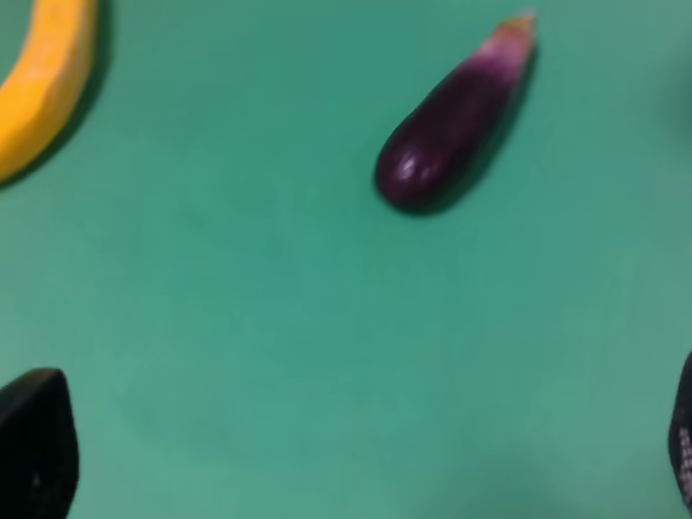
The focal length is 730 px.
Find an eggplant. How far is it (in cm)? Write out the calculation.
Position in the image: (437, 142)
Opposite edges: (436, 86), (491, 135)
Apparent size = sqrt((491 - 436)**2 + (135 - 86)**2) = 74 px
Actual size ~ 4.0 cm
Depth = focal length * actual size / apparent size = 730 * 4.0 / 74 = 39.5 cm
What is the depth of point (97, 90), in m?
0.439
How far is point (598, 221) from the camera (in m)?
0.408
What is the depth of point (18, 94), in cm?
39.7
